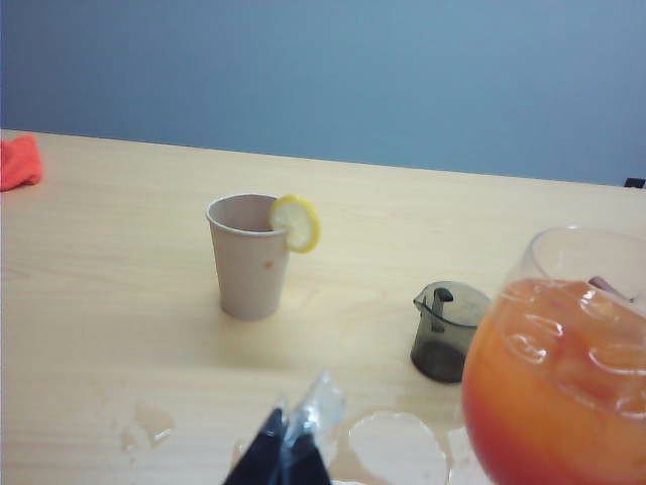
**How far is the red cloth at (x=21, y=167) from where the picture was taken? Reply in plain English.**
It's roughly 58.5 cm from the lens.

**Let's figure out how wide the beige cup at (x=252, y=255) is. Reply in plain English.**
Something like 6.0 cm.

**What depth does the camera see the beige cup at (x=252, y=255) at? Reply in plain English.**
That's 36.3 cm.

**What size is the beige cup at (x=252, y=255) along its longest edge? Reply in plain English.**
That's around 11.0 cm.

